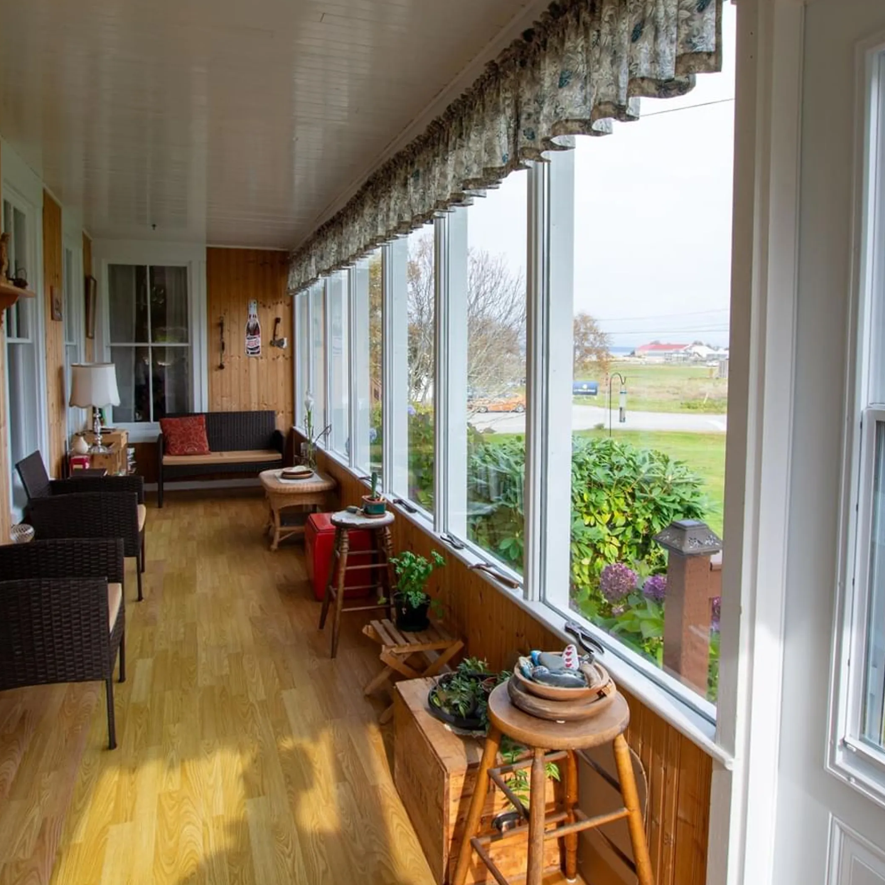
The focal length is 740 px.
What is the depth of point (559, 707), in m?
1.65
